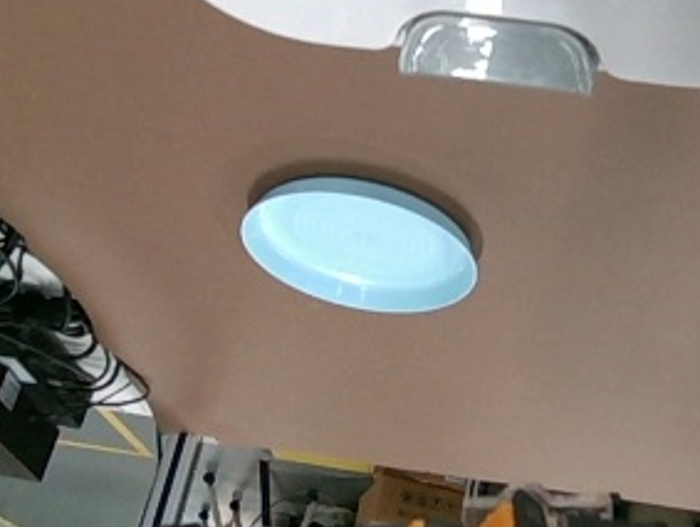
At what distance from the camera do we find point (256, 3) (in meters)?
0.310

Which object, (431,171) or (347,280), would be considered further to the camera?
(347,280)

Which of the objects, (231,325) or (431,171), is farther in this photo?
(231,325)

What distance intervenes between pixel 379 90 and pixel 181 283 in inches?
15.09

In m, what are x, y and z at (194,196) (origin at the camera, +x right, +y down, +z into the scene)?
(-0.118, -0.052, 0.755)

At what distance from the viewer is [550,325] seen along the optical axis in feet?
2.703

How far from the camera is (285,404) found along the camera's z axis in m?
1.152

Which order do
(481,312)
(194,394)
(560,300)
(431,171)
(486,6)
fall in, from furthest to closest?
(194,394) > (481,312) > (560,300) > (431,171) > (486,6)

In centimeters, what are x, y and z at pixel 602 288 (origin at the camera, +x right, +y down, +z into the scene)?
(20.0, 2.0, 74.4)

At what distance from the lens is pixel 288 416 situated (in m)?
1.199

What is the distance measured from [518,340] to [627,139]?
0.328 metres

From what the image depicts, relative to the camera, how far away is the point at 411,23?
30.1 cm

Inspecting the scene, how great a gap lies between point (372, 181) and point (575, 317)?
0.772ft

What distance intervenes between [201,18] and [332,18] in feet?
0.905

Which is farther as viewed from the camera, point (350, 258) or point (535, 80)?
point (350, 258)

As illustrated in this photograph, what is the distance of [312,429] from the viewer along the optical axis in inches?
48.04

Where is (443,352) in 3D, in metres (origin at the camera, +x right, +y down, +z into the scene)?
(0.091, 0.085, 0.922)

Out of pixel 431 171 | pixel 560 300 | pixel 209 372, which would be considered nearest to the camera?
pixel 431 171

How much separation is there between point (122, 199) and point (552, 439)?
56.1 centimetres

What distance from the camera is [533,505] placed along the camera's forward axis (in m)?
0.144

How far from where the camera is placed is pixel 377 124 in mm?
618

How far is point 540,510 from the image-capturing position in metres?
0.143

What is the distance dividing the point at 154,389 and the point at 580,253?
2.150 ft
